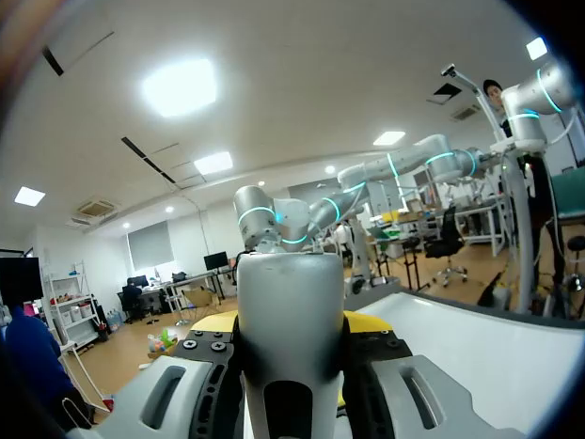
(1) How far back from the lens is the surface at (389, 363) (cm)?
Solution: Approximately 4.9 centimetres.
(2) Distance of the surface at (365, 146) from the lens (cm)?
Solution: The camera is 410.9 centimetres from the surface at (365, 146).
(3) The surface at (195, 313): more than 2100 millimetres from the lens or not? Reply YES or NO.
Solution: YES.
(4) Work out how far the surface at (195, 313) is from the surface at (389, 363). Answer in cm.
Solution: They're about 479.4 centimetres apart.
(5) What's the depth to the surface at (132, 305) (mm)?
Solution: 3656 millimetres.
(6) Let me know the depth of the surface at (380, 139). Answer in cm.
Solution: The surface at (380, 139) sits about 380.9 centimetres away.
